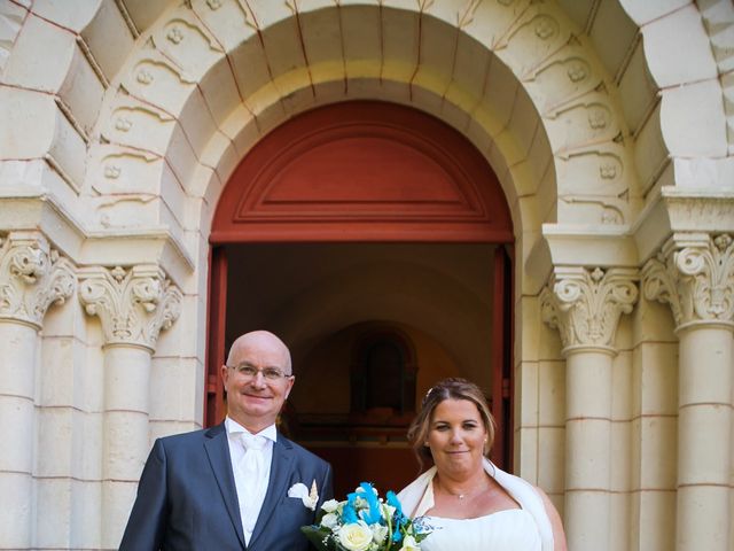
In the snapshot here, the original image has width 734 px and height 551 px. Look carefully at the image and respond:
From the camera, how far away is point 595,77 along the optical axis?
5.09 metres

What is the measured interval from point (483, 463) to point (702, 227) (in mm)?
1409

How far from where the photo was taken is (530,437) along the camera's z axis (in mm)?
5082

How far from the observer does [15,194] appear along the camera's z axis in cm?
448

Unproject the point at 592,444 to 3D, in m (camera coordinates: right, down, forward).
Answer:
(0.99, 0.74, 4.73)

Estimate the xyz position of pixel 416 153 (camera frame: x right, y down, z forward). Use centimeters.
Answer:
(27, -66, 581)

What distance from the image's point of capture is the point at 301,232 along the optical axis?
5.68 m

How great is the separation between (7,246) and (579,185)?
2557 mm

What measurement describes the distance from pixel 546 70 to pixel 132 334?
2303 millimetres

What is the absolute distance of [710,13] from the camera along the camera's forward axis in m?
4.64

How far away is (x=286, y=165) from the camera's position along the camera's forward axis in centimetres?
581

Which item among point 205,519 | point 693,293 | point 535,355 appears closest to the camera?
point 205,519

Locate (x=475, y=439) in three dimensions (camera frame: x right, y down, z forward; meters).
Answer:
(0.37, 0.56, 3.67)

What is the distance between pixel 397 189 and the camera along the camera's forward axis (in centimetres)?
573

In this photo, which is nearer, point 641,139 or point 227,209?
point 641,139

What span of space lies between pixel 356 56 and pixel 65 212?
5.80 feet

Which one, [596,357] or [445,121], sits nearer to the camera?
[596,357]

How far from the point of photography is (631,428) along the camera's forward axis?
15.7 ft

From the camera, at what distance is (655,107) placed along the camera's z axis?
466 centimetres

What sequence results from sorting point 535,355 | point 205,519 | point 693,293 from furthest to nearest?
point 535,355 → point 693,293 → point 205,519

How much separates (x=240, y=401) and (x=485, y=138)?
2.63 meters

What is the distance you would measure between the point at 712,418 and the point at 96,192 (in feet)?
9.60
